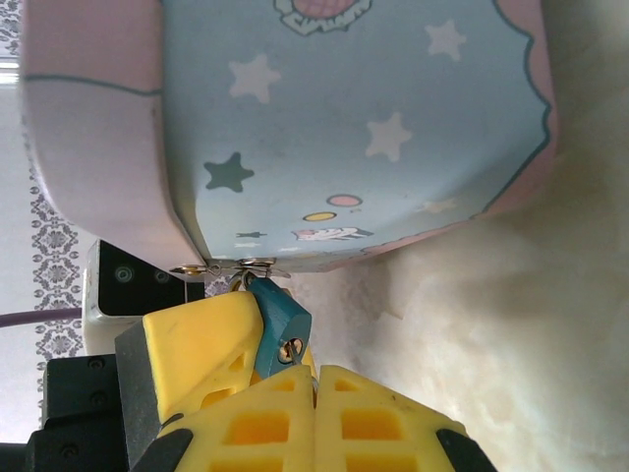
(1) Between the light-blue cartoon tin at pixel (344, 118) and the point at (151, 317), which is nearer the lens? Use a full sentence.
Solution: Between the point at (151, 317) and the light-blue cartoon tin at pixel (344, 118), the one more in the foreground is the light-blue cartoon tin at pixel (344, 118).
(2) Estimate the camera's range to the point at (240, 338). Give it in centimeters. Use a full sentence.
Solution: The z-distance from the camera to the point at (240, 338) is 11.0 centimeters.
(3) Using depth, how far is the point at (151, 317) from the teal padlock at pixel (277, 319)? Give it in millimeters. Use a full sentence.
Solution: Between the point at (151, 317) and the teal padlock at pixel (277, 319), the distance is 41 millimeters.
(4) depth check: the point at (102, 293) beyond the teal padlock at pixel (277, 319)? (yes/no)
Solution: Yes
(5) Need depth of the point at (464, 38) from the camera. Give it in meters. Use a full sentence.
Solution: The point at (464, 38) has a depth from the camera of 0.053 meters.
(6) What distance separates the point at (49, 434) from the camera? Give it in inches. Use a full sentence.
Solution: From where the picture was taken, the point at (49, 434) is about 5.3 inches away.
